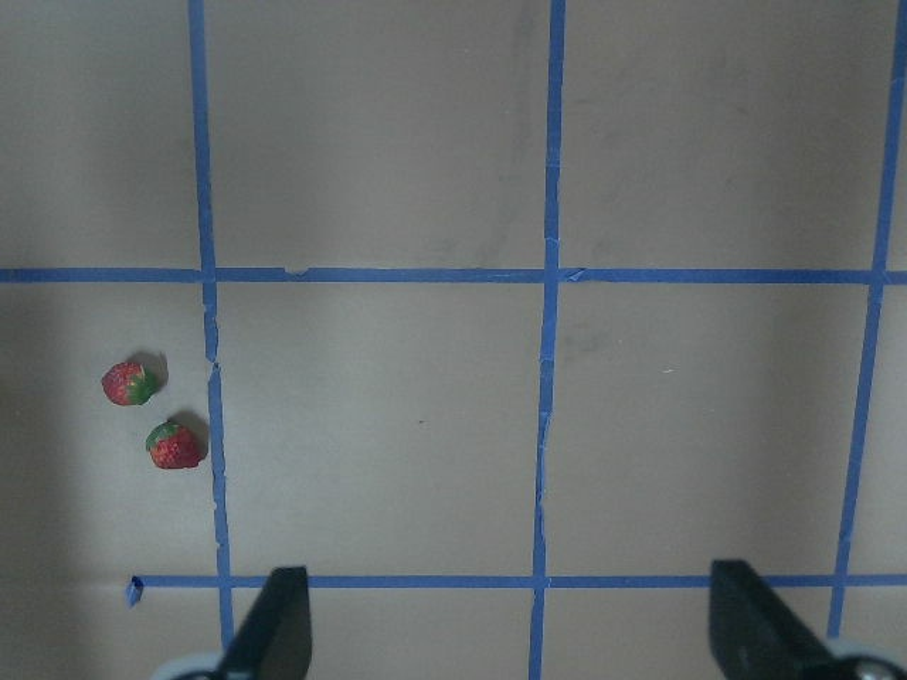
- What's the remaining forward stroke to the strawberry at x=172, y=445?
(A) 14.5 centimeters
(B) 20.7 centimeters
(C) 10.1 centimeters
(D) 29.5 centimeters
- (D)
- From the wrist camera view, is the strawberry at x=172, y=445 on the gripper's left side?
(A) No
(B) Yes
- (B)
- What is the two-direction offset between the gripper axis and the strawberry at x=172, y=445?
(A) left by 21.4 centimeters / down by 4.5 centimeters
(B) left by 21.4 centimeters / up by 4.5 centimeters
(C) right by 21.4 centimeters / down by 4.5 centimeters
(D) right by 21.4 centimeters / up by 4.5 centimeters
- (A)
